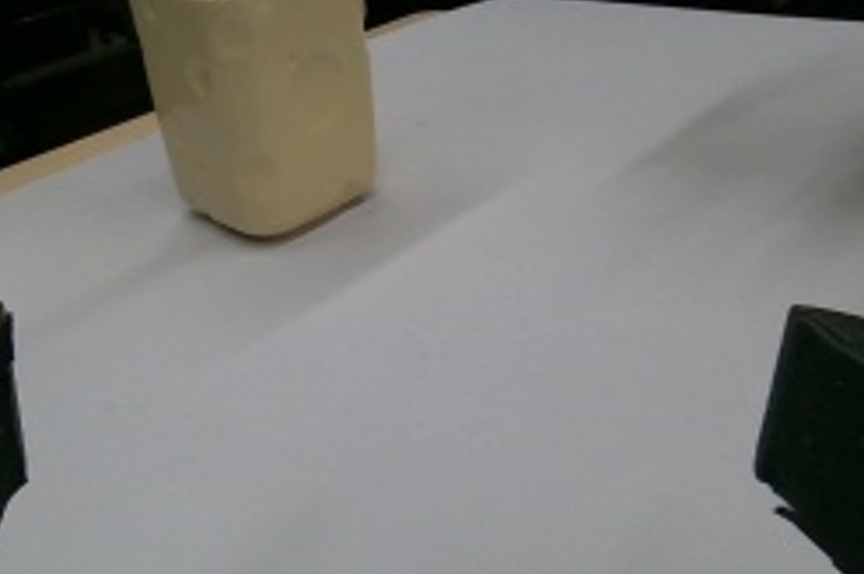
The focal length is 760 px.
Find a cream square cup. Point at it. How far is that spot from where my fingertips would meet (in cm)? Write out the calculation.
Where the fingertips would meet: pixel (403, 343), depth ≈ 11.2 cm
Cream square cup: pixel (257, 47), depth ≈ 29.9 cm
Forward = object depth - fingertip depth = 29.9 - 11.2 = 18.7 cm
Right of the fingertips ≈ -4.1 cm
Down from the fingertips ≈ -11.3 cm
Total distance = √(forward² + right² + down²) = √(18.7² + (-4.1)² + (-11.3)²) = 22.2 cm
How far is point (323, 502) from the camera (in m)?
0.22
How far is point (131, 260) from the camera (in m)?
0.35
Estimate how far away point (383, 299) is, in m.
0.30
